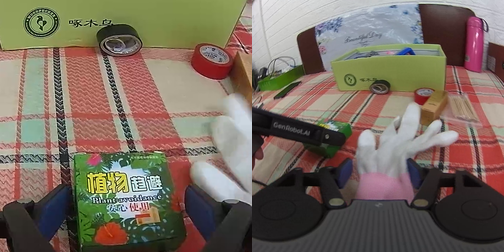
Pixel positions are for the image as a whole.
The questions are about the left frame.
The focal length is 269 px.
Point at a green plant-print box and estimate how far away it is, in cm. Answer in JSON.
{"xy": [128, 202], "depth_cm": 13.6}
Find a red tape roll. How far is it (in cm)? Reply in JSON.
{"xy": [212, 60], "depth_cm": 27.5}
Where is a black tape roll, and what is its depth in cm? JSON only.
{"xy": [119, 40], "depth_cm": 26.6}
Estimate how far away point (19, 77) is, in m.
0.233
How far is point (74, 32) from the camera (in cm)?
26.2
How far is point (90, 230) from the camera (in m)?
0.124
